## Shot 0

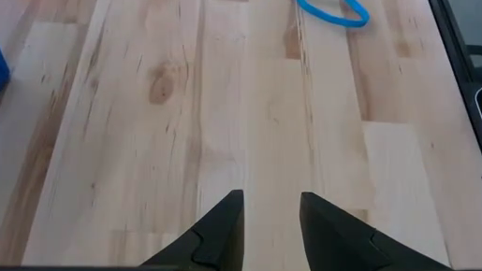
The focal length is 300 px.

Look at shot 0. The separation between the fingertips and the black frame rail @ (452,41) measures 0.281 metres.
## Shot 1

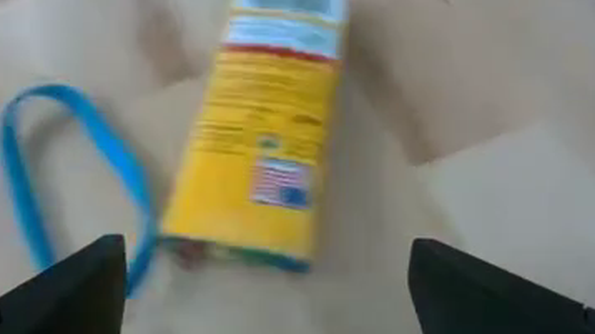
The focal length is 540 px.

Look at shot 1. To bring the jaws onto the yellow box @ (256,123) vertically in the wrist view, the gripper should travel 0.019 metres up.
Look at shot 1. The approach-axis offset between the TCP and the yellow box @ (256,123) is 0.044 metres.
